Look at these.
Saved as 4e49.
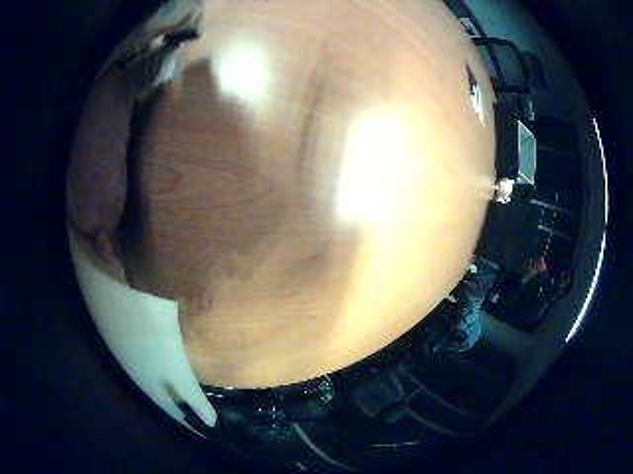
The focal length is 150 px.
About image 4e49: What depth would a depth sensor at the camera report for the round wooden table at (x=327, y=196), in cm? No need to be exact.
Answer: 10
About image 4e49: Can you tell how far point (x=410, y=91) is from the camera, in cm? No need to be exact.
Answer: 11
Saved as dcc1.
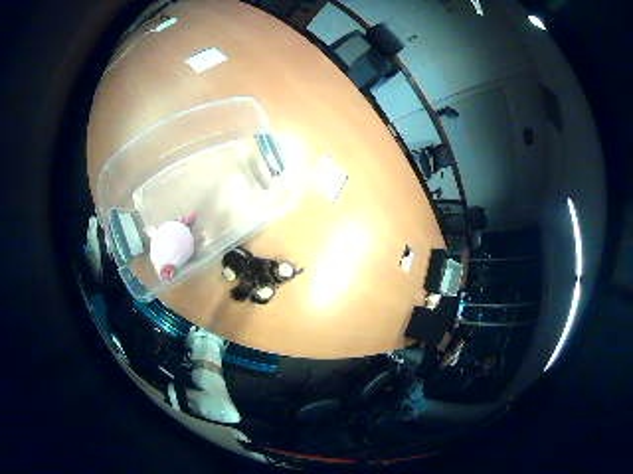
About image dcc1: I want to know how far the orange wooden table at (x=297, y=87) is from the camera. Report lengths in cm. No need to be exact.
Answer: 57
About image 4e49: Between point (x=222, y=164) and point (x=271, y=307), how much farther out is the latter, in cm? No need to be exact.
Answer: 3
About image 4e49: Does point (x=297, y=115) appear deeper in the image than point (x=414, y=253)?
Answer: No
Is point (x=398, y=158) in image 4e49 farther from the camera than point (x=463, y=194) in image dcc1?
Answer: No
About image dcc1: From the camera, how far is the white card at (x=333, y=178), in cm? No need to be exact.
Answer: 62
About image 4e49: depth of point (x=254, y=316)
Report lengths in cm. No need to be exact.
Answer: 9
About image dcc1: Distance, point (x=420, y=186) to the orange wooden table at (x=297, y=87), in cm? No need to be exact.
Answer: 120
